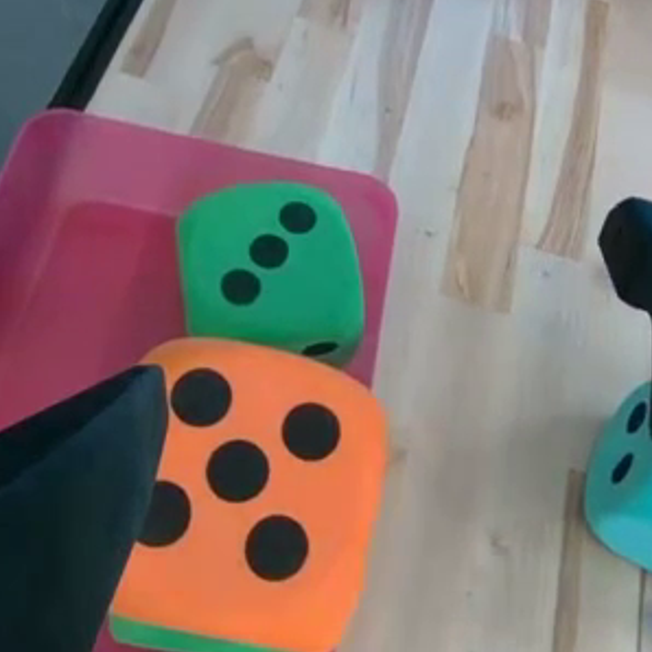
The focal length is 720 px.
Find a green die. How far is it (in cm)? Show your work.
Pixel: (272, 272)
Edges: (180, 273), (359, 273)
Span in the image = 359 − 180 = 179 px
Physical span ≈ 7.8 cm
Distance from the camera = focal length × physical span ÷ span in the image = 720 × 7.8 ÷ 179 = 31.4 cm
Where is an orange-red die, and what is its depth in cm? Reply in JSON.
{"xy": [250, 499], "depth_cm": 19.4}
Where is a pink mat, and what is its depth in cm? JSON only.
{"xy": [38, 272], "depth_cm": 37.4}
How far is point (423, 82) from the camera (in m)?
0.479
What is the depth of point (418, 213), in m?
0.434
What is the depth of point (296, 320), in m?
0.305
